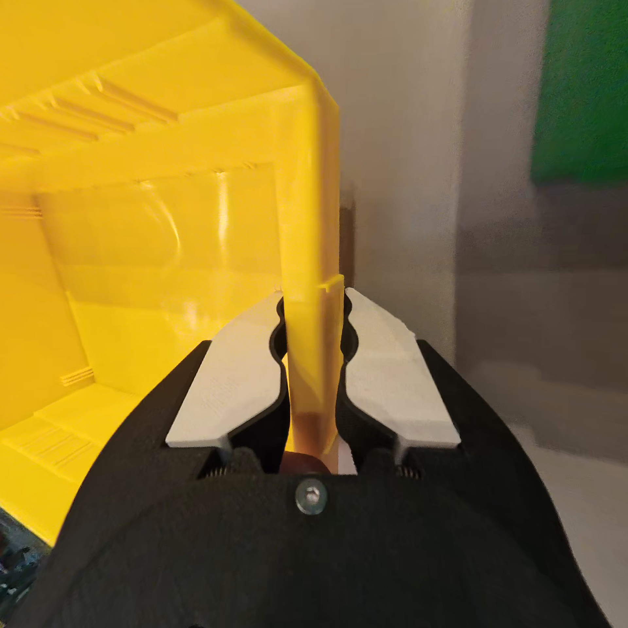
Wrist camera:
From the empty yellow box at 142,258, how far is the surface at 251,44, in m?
0.161 m
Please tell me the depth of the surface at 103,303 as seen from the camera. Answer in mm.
222 mm
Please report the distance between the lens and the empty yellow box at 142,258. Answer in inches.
7.2 in
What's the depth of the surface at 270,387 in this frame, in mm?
75 mm
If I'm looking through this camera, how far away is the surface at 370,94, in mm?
114 mm
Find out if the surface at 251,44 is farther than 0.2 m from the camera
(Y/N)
N
